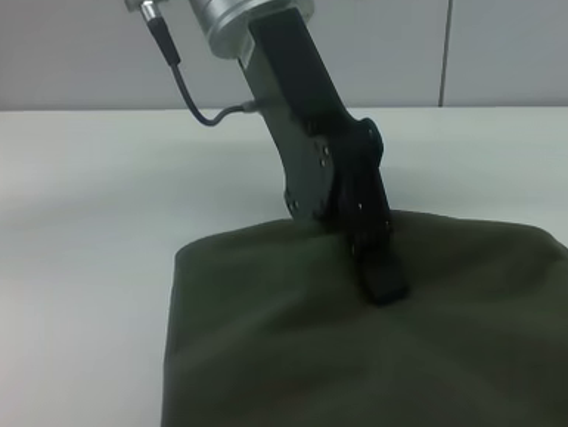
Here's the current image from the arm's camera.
- Estimate the camera's range to the spot at pixel (314,226).
- 0.516 m
- Say the depth of the spot at pixel (332,343).
- 0.410 m
- Estimate depth: the spot at pixel (443,113).
- 0.776 m
